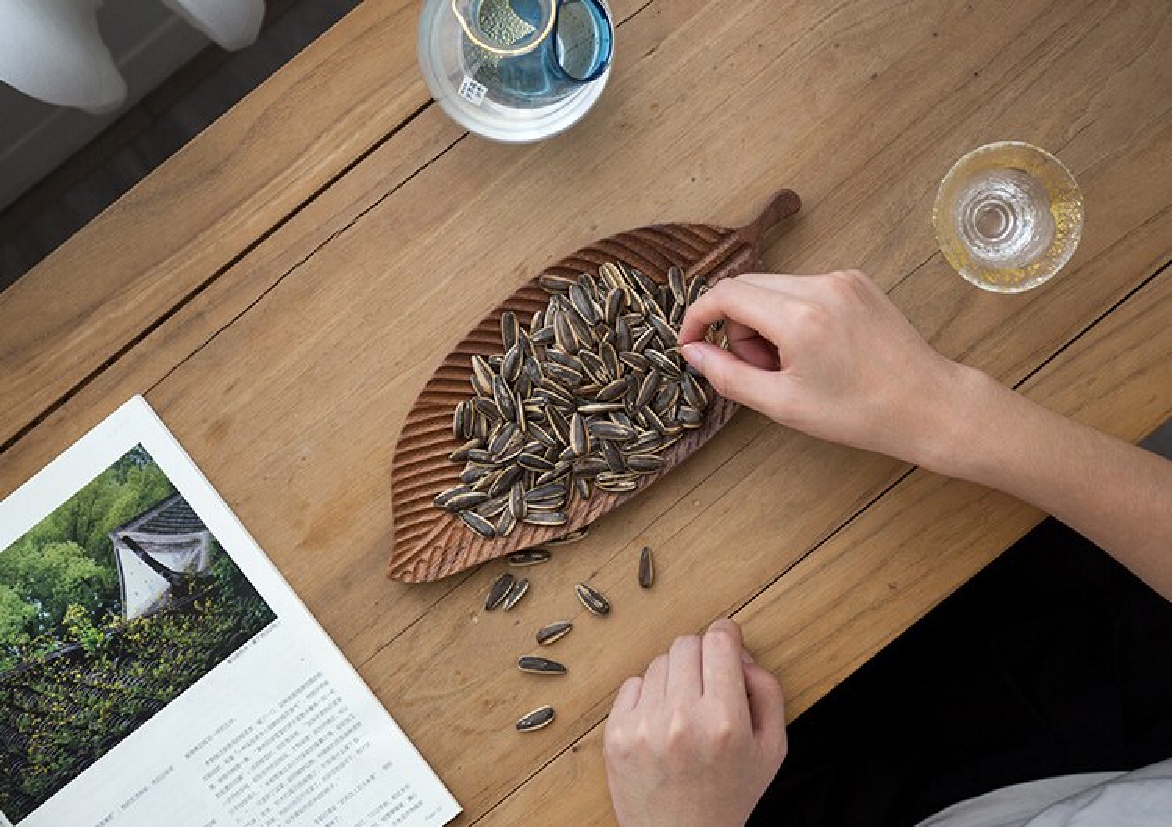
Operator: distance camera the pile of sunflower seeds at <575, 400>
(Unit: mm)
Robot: 833 mm
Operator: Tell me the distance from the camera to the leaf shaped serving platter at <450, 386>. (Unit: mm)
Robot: 825 mm
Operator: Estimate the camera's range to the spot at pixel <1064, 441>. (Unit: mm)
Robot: 785 mm
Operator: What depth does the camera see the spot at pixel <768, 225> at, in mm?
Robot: 821 mm
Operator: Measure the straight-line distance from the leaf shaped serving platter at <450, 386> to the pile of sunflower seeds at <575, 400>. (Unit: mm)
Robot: 63 mm
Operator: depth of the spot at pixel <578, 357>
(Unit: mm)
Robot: 829 mm
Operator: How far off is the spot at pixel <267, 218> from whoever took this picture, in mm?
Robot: 830 mm
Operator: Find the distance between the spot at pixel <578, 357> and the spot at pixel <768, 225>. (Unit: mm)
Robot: 114 mm
